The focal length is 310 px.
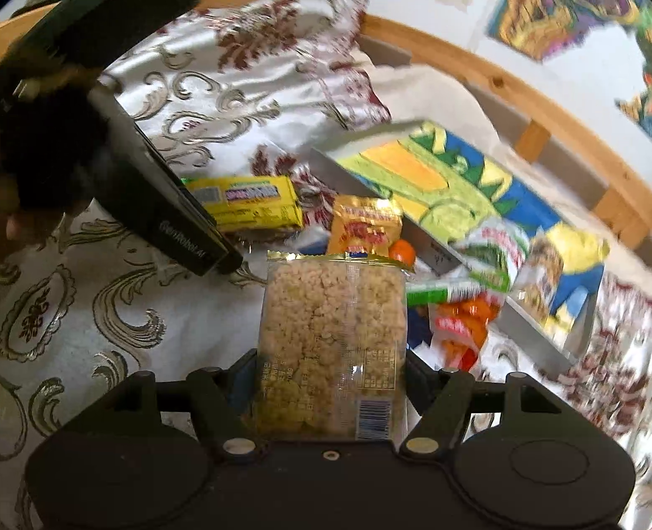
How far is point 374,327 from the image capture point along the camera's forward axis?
13.5 centimetres

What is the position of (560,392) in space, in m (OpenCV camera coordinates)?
(0.202, 0.107, 0.196)

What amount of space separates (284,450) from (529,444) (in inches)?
2.03

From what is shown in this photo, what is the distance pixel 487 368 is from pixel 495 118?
47.6 centimetres

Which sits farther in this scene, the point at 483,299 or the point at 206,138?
the point at 206,138

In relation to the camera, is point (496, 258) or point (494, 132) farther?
point (494, 132)

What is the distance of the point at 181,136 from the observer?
0.291 m

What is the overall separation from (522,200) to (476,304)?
0.264m

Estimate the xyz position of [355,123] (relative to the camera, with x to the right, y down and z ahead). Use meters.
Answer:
(0.040, -0.194, 0.394)

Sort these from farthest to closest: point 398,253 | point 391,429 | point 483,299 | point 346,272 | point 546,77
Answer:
point 546,77 > point 398,253 > point 483,299 > point 346,272 > point 391,429

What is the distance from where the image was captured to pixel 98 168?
0.077 metres

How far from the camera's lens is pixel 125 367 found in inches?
5.66

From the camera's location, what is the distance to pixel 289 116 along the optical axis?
33.5 centimetres

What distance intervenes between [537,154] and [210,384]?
597 millimetres

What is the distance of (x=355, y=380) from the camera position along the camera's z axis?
122 millimetres

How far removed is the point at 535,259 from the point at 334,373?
0.273 m

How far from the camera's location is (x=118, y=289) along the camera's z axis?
6.99 inches

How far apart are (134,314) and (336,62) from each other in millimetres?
479

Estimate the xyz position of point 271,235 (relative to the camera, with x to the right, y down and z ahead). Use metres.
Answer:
(-0.048, -0.026, 0.273)

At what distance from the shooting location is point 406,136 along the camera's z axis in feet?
1.481

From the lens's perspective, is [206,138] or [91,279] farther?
[206,138]

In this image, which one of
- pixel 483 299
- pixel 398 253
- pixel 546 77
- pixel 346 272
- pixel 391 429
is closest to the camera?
pixel 391 429

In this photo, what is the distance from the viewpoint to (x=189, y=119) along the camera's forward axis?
1.096 ft
